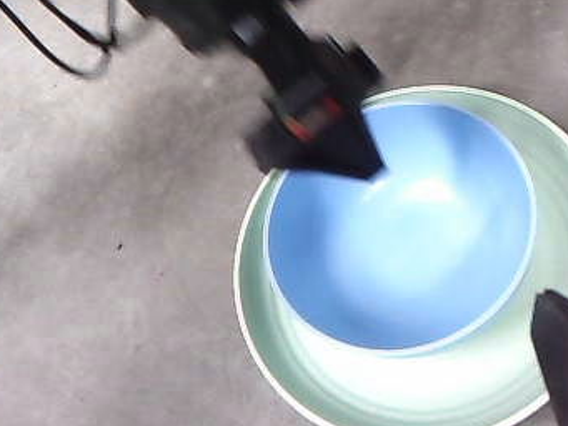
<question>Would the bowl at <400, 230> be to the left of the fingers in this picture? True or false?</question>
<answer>False.</answer>
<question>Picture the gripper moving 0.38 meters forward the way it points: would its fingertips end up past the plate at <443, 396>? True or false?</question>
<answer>True.</answer>
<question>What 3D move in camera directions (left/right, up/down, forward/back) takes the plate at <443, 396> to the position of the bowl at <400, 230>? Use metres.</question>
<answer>0.012 meters left; 0.076 meters up; 0.050 meters forward.</answer>
